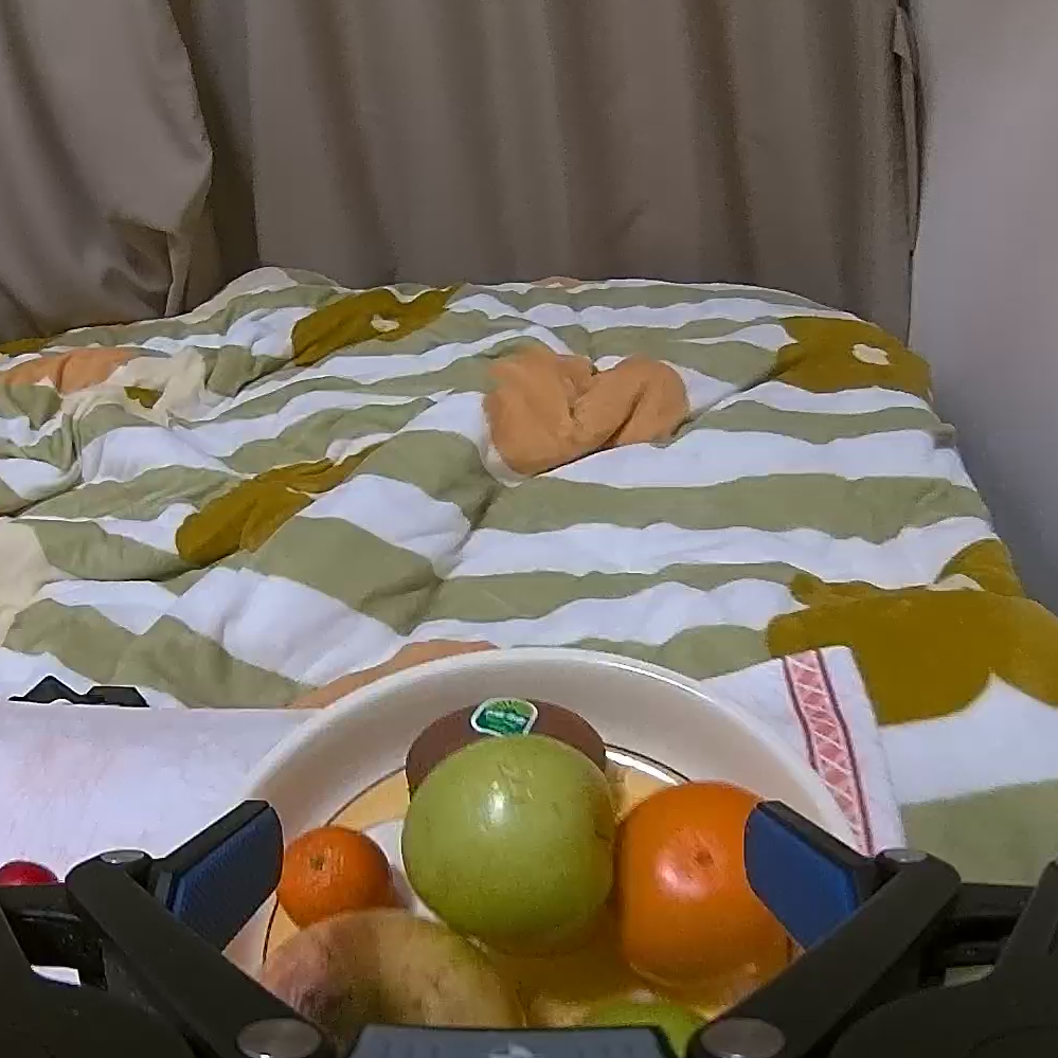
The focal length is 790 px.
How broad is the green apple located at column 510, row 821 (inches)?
2.0 inches
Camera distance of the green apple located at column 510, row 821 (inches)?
It's about 7.1 inches away.
